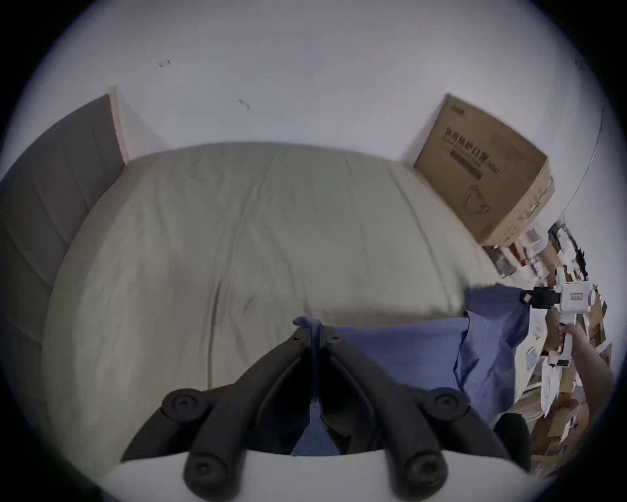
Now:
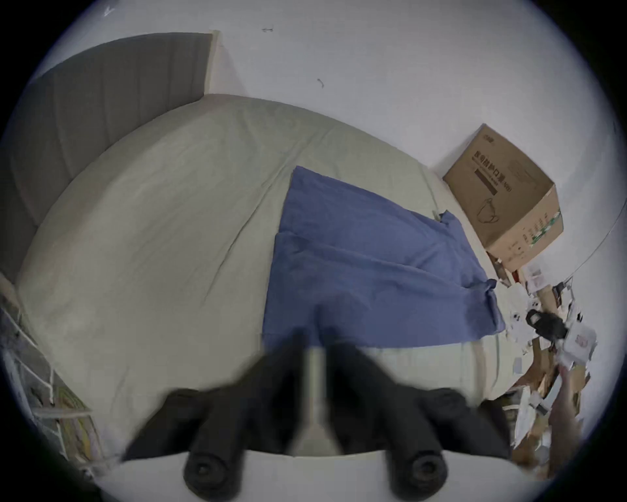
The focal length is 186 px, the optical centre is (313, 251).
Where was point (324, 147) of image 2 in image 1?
[261, 210]
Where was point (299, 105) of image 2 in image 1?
[228, 139]
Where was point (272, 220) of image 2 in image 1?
hidden
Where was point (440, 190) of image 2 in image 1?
[414, 189]
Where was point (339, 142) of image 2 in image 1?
[280, 186]
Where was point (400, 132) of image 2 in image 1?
[353, 132]
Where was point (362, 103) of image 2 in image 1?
[300, 112]
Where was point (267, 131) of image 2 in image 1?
[186, 215]
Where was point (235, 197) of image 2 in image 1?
[177, 371]
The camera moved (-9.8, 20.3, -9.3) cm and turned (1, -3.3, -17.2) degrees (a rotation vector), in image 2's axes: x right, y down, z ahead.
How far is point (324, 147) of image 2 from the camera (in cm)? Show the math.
Same point in image 1: (261, 210)
Lens distortion: too large to triangulate
Depth by eye ≈ 51.1 cm
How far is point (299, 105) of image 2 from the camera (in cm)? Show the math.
Same point in image 1: (228, 139)
Lens distortion: too large to triangulate
Depth by eye ≈ 75.3 cm
